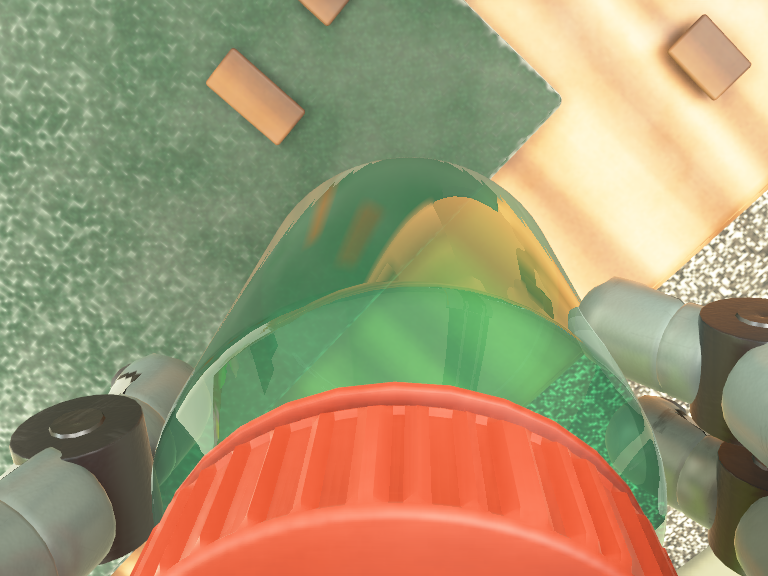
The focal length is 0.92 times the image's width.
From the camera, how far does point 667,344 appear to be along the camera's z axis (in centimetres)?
10.3

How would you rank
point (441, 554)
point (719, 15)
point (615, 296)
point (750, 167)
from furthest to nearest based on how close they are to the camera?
point (750, 167)
point (719, 15)
point (615, 296)
point (441, 554)

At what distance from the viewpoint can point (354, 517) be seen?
63 millimetres

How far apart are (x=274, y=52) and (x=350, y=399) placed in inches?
9.73

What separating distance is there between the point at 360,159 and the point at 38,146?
144mm

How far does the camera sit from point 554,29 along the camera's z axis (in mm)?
299

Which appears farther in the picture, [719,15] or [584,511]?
[719,15]

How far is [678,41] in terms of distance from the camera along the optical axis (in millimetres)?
289

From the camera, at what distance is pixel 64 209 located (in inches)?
12.87

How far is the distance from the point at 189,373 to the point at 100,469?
0.093 feet

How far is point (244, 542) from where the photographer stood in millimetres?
65

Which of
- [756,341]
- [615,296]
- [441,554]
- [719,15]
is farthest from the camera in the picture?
[719,15]

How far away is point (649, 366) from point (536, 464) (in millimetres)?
40

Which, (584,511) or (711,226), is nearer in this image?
(584,511)

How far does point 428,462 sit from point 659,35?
28.2 centimetres

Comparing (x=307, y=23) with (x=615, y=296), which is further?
(x=307, y=23)

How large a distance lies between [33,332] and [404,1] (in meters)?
0.235

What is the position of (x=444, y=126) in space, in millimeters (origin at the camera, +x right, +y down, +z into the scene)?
(26, -70, 307)

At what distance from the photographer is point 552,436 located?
0.084 meters

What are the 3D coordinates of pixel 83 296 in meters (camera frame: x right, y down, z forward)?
(-0.144, 0.004, 0.342)

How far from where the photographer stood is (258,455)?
78mm

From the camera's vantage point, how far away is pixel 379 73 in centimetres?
30.1

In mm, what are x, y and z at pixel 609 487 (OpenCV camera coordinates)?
(26, 23, 81)
